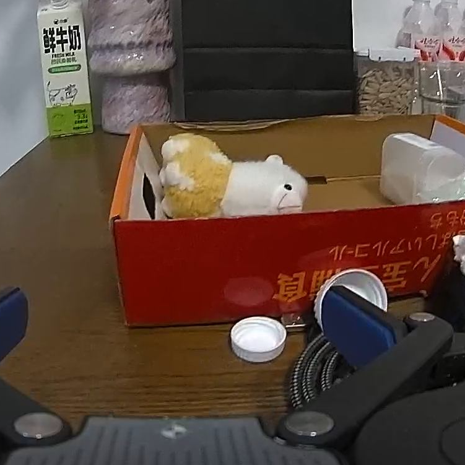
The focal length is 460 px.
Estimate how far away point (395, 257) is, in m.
0.250
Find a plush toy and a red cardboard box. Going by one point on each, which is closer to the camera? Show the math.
Plush toy: pixel (201, 182), depth: about 36.4 cm
Red cardboard box: pixel (211, 269), depth: about 24.9 cm
Depths: 24.9 < 36.4
Closer: red cardboard box
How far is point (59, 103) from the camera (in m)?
0.717
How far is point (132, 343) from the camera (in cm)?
25.7
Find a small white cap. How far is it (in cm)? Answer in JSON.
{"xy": [256, 338], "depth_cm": 24.0}
